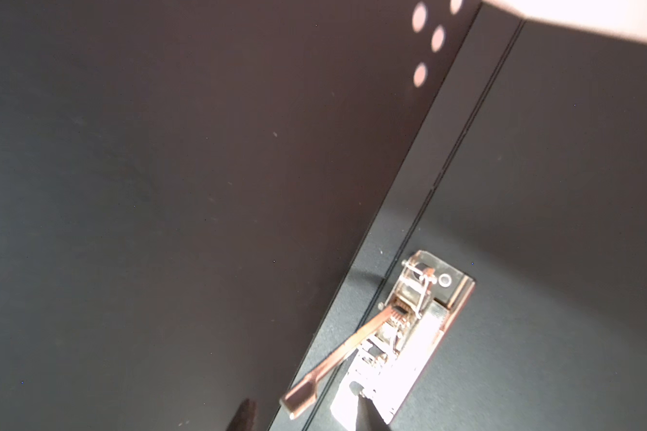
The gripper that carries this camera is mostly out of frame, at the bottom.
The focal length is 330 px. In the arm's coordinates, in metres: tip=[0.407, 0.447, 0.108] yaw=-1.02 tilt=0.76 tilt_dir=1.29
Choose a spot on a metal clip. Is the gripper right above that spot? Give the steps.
Metal clip: pixel (412, 339)
Spot straight below the gripper: (387, 347)
Error right in the picture ≈ 0.012 m
Error up in the picture ≈ 0.004 m
Picture right, in the arm's axes = (cos(yaw), sin(yaw)) = (cos(-1.02), sin(-1.02)) = (0.523, -0.852)
Picture up, in the arm's axes = (-sin(yaw), cos(yaw)) = (0.852, 0.523)
Move = error right * picture right + error up * picture up = 0.012 * (0.523, -0.852) + 0.004 * (0.852, 0.523) = (0.010, -0.008) m
Goal = tip + move = (0.407, 0.447) + (0.010, -0.008) = (0.417, 0.439) m
Length of the move = sqrt(0.010^2 + (-0.008)^2) = 0.013 m
Lined up (within 0.02 m)? 0.013 < 0.02, so yes
